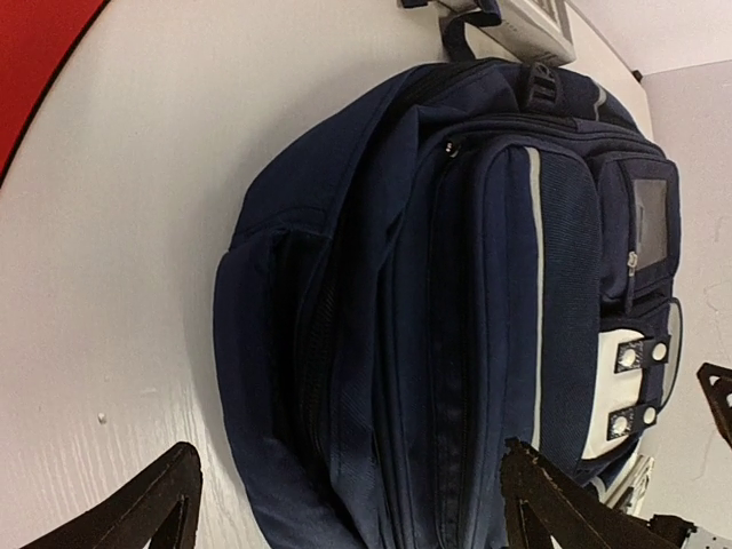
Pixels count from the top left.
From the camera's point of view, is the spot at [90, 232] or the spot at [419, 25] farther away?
The spot at [419, 25]

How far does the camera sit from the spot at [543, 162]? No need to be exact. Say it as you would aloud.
Seventeen centimetres

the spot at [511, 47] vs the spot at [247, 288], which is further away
The spot at [511, 47]

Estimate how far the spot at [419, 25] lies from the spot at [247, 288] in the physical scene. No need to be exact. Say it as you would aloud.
Nineteen centimetres

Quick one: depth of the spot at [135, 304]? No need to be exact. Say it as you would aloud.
Thirteen centimetres

